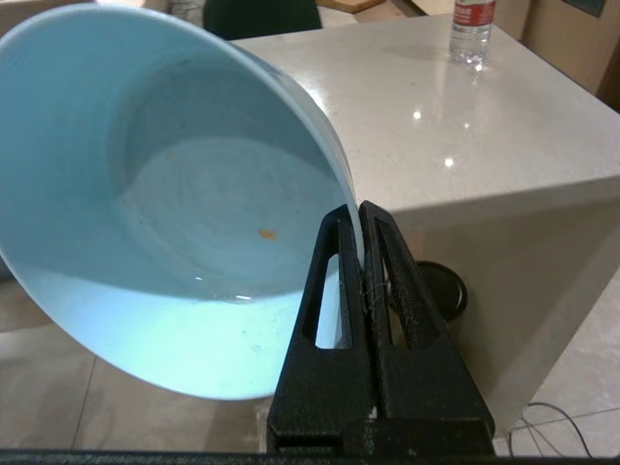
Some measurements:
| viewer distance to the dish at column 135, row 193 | 180mm |
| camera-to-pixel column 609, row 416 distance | 1058mm |
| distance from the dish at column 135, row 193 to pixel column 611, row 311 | 1525mm |
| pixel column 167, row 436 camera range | 1146mm |
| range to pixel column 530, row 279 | 759mm |
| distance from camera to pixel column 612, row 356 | 1171mm |
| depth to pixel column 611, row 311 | 1269mm |
